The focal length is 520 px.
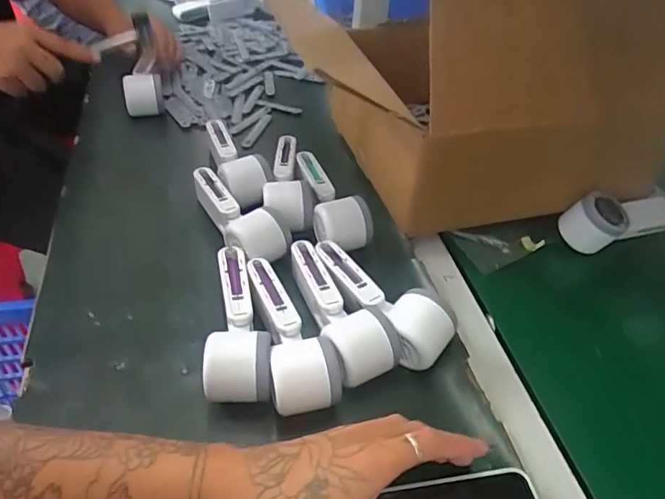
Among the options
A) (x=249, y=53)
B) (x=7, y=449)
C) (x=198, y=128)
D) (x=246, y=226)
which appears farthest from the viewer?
(x=249, y=53)

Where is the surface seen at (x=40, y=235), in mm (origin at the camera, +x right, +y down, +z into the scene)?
(-474, -23, 822)

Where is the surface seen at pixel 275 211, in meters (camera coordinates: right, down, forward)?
(-0.065, -0.043, 0.585)

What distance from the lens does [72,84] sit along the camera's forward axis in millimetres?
799

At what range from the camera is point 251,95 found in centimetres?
83.8

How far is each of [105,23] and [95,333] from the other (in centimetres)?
52.9

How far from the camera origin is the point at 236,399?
0.43 metres

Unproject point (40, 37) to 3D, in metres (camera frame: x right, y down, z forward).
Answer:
(-0.384, -0.278, 0.666)

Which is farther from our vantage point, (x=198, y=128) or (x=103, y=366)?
(x=198, y=128)

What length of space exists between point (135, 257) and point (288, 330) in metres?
0.22

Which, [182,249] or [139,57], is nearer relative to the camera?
[182,249]

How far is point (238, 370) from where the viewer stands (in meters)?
0.42

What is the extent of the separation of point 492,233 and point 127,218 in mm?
438

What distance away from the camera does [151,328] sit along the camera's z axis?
50.1 cm

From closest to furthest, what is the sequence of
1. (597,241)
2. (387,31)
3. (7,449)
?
(7,449), (597,241), (387,31)

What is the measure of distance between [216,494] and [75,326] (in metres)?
0.25

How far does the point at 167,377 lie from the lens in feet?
1.51

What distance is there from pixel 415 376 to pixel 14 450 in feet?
1.04

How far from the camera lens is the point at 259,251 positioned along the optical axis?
0.54 meters

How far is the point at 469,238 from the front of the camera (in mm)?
611

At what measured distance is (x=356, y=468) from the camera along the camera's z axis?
337 millimetres

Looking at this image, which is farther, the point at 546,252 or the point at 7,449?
the point at 546,252

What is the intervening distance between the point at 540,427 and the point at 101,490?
1.151 feet
